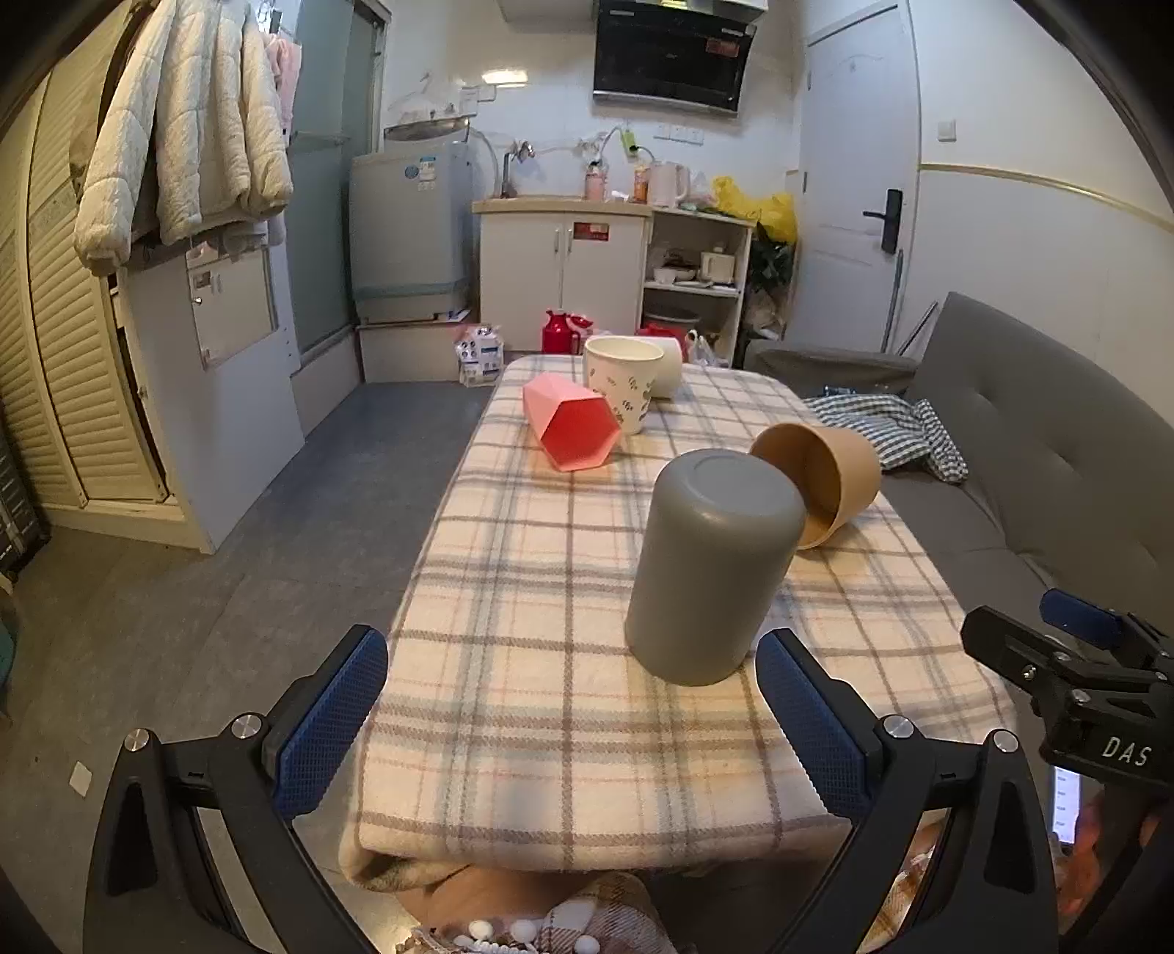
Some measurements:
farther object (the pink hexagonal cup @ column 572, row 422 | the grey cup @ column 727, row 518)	pink hexagonal cup
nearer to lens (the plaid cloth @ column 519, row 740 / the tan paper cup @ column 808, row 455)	plaid cloth
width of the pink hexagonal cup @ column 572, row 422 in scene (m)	0.060
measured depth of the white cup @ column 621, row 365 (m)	0.376
